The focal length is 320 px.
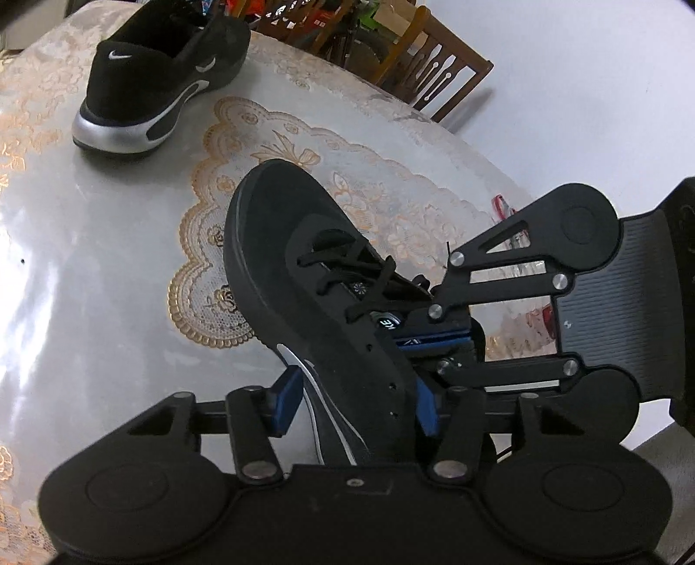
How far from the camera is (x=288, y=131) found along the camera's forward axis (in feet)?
1.103

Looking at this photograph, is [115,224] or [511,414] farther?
[115,224]

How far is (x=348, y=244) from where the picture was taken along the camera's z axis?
0.210 m

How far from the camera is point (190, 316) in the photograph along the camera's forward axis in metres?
0.201

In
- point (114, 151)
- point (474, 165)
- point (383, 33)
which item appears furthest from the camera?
point (383, 33)

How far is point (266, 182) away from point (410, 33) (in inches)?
40.48

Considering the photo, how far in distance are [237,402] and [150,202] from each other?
0.660 ft

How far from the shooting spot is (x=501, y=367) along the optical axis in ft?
0.434

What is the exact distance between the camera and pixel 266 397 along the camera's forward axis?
0.104 m

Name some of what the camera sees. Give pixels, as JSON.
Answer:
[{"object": "collar", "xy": [389, 385]}, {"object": "gold lace doily", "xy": [204, 278]}]

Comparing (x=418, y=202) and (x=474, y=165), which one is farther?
(x=474, y=165)

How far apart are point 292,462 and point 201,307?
125mm

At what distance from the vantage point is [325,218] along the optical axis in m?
0.213

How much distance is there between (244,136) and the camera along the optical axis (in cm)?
29.3

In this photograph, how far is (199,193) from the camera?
0.238 metres

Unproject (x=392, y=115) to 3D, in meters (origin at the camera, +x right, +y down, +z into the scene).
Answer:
(0.065, -0.334, 0.523)

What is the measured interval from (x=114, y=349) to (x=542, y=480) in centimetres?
21.9

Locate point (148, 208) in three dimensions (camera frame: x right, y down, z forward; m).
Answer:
(-0.160, -0.069, 0.206)
